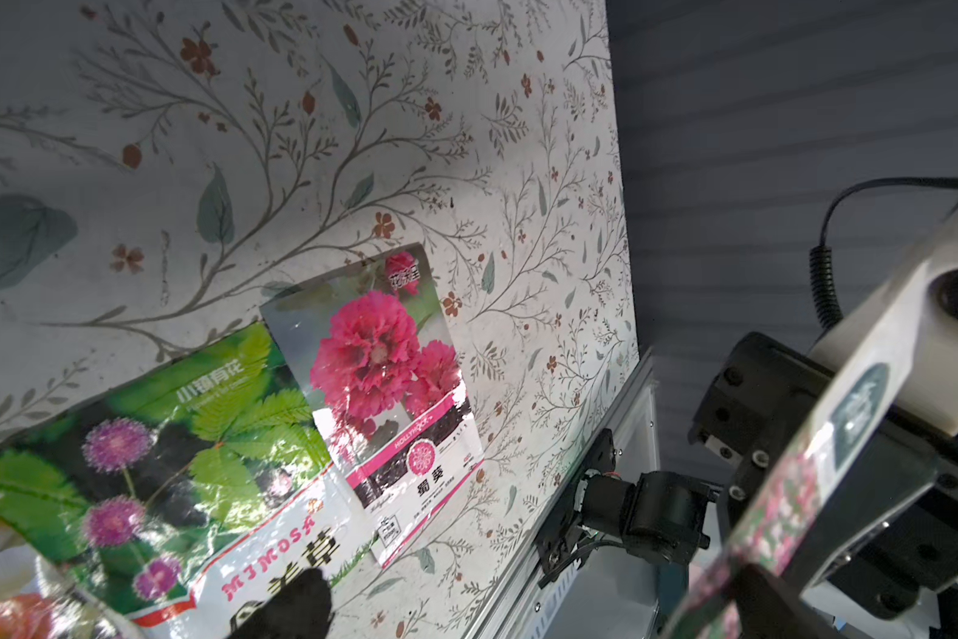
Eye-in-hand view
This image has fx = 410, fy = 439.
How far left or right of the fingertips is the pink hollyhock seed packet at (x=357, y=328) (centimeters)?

It's 10.0 centimeters to the left.

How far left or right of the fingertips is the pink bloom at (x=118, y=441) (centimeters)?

It's 16.2 centimeters to the left.

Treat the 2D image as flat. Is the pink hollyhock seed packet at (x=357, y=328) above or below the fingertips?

The pink hollyhock seed packet at (x=357, y=328) appears above the fingertips in the 2D image.

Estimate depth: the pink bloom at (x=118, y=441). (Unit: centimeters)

The camera is 16.2 centimeters from the pink bloom at (x=118, y=441).

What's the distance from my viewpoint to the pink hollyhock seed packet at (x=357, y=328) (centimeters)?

Its depth is about 24.3 centimeters.

